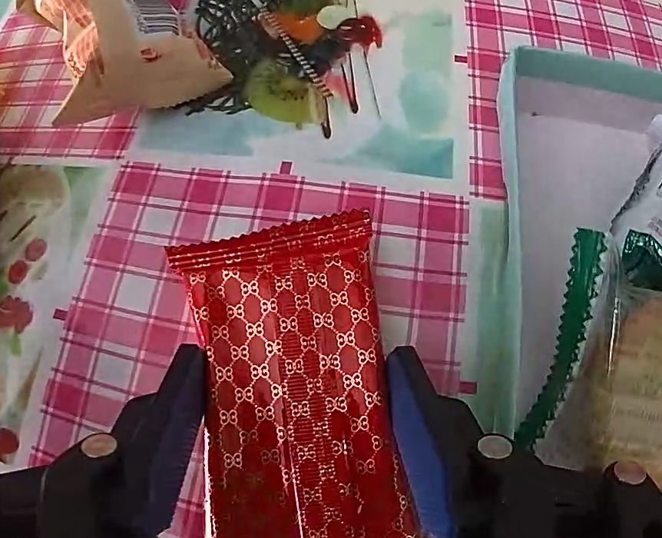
If you measured straight from pixel (107,44) to pixel (77,130) with a ruler, what would you get, in cm? Return JSON.
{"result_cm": 5.0}
Does pixel (312,382) lie beyond 20 centimetres of the camera? Return JSON.
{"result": false}
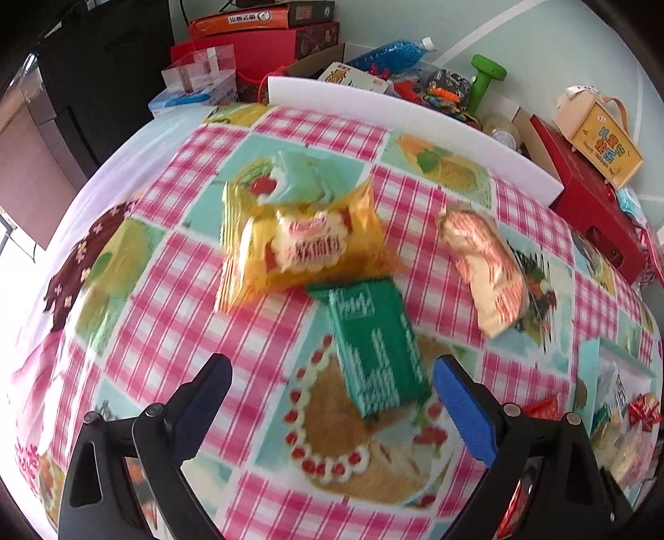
If you measured straight from pixel (224,164) to pixel (337,310) with a ruler, what would you get, in cm? Return JSON.
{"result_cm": 16.6}
Does pixel (351,277) lie beyond 20 centimetres of the camera? Return JSON.
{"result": false}
